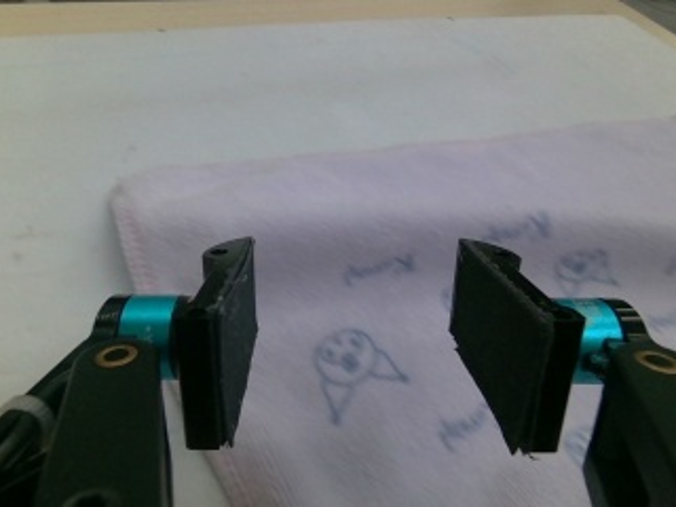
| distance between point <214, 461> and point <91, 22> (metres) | 0.241 |
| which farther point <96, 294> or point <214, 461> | point <96, 294> |
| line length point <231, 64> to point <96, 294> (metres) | 0.148 |
